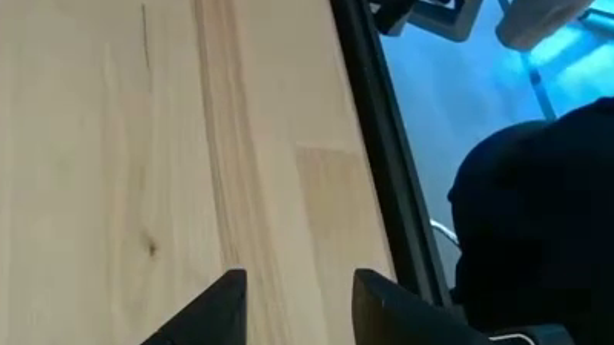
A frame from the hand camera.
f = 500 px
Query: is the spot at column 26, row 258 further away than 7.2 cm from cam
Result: yes
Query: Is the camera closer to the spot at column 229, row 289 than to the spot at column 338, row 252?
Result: yes
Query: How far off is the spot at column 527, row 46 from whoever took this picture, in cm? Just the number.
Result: 105.0
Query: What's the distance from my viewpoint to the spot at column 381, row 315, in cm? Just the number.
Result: 8.7
